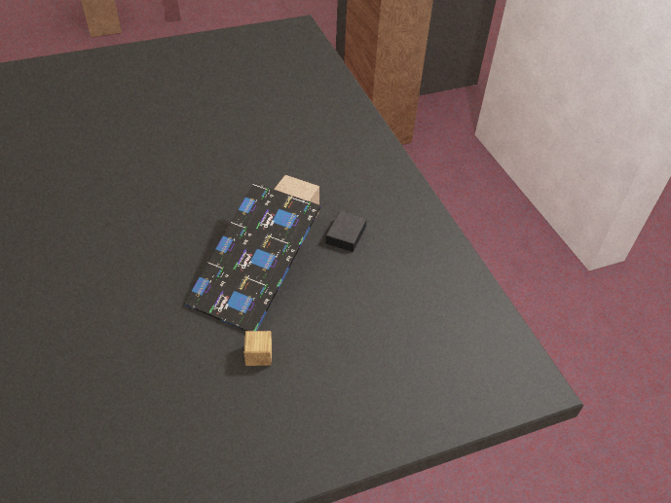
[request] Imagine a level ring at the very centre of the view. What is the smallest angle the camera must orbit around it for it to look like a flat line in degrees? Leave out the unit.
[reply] 48
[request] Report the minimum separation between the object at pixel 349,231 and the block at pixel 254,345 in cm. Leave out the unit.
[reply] 17
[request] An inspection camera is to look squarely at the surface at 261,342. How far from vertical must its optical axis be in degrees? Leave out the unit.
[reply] 0
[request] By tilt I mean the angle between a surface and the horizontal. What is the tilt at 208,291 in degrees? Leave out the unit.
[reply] 18
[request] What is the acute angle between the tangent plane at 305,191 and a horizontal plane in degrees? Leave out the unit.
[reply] 0
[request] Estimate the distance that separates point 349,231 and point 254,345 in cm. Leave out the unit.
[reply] 22
